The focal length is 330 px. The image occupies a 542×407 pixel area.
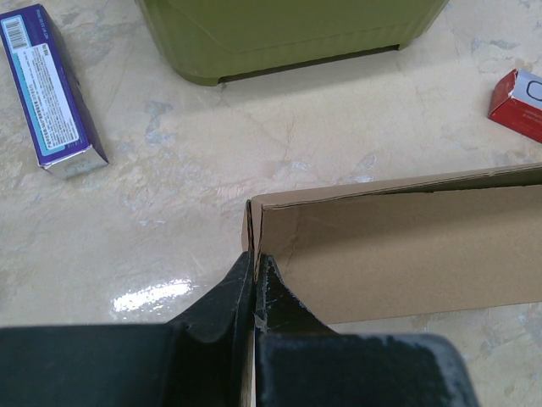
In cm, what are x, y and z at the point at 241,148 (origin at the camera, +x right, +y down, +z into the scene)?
(-3.8, -6.3, 36.4)

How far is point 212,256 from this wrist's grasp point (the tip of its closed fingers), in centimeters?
18.9

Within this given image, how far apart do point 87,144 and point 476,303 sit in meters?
0.332

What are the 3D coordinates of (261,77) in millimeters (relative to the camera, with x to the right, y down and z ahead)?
(-18, -154, 393)

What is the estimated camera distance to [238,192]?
0.349 metres

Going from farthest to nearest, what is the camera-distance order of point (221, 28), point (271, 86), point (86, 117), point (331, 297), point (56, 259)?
point (271, 86)
point (86, 117)
point (56, 259)
point (221, 28)
point (331, 297)

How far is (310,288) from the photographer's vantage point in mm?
159

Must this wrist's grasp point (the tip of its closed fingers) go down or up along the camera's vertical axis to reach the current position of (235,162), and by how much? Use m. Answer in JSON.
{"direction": "up", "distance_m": 0.072}

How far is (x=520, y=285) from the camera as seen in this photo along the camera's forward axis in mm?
166

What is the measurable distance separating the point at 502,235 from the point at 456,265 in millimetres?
31

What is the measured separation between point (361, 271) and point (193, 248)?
0.678 feet

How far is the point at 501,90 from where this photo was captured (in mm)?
392

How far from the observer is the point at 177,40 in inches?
12.12

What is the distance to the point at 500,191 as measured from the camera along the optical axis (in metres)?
0.177

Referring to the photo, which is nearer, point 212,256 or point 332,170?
point 212,256

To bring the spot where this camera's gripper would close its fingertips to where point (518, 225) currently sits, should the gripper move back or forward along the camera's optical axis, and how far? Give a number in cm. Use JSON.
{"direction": "forward", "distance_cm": 2.3}

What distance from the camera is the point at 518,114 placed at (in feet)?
1.246

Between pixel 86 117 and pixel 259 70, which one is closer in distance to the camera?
pixel 86 117

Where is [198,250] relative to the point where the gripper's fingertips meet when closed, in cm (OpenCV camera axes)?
(-6.9, 2.0, 18.0)

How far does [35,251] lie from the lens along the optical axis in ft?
1.032

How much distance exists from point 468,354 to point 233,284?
322 millimetres

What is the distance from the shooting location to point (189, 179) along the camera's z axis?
34.9 centimetres

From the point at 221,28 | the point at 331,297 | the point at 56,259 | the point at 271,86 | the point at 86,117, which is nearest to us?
the point at 331,297

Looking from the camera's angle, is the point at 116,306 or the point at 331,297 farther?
the point at 116,306

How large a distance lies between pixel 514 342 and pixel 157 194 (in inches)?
15.43

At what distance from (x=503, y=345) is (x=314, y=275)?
287mm

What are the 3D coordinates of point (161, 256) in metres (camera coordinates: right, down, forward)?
(-0.113, 0.049, 0.323)
